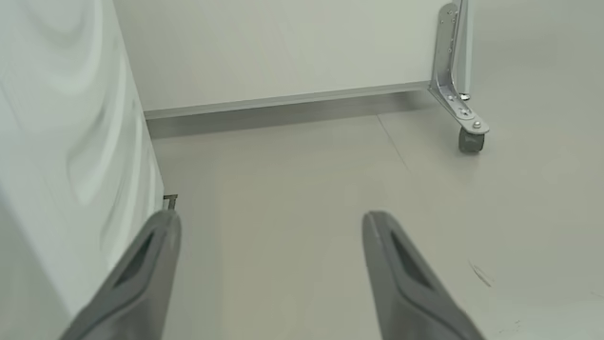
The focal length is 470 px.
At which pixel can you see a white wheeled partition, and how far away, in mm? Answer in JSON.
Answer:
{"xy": [462, 59], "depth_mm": 982}

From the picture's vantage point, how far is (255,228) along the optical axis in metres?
0.762

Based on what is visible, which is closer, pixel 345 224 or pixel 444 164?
pixel 345 224

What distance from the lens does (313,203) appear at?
81.3 centimetres

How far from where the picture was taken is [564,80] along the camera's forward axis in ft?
3.881

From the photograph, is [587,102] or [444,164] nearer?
[444,164]

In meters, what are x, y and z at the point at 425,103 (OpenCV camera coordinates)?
(0.268, -0.145, 1.091)

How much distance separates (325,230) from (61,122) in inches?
18.30

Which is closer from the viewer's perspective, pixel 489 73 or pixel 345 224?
pixel 345 224

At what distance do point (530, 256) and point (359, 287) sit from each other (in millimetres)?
257

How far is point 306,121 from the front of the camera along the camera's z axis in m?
1.048

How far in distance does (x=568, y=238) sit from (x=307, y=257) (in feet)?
1.279

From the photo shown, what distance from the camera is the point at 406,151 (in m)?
0.937

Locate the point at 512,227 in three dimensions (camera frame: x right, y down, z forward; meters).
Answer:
(0.322, 0.090, 0.753)

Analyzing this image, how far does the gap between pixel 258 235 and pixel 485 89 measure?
714 millimetres

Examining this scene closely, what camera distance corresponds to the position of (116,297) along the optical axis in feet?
0.259

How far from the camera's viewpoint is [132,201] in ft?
1.916

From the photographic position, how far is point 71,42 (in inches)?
17.46
